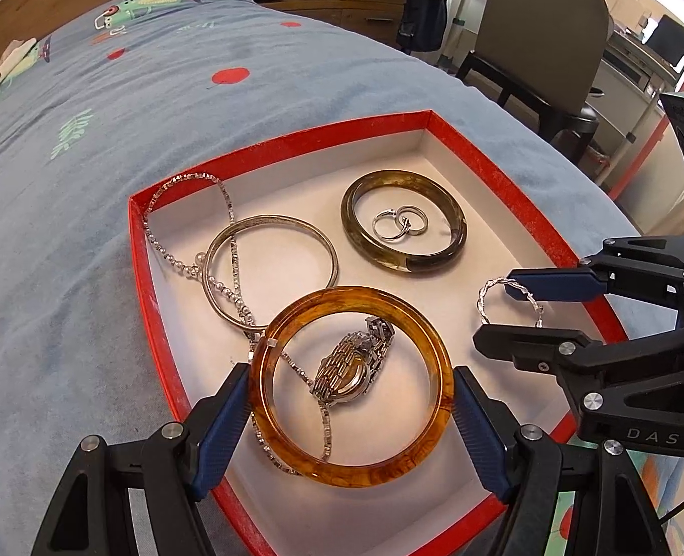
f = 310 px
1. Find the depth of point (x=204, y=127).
approx. 0.219 meters
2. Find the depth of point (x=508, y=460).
approx. 0.061 meters
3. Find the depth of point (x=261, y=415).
approx. 0.097 meters
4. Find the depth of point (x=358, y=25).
approx. 1.197 meters
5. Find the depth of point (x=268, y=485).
approx. 0.105 meters
